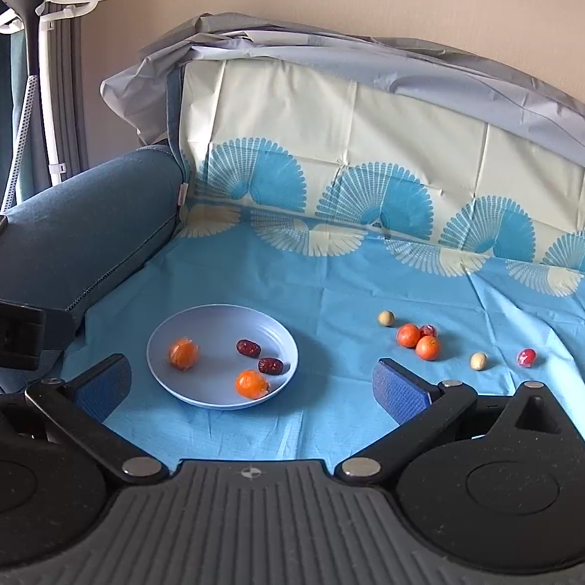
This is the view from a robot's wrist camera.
Across, is the pale blue plate bigger than 30cm?
(1) No
(2) Yes

(1) No

I'd like to know which is nearer the camera: the garment steamer pole or the pale blue plate.
(1) the garment steamer pole
(2) the pale blue plate

(2) the pale blue plate

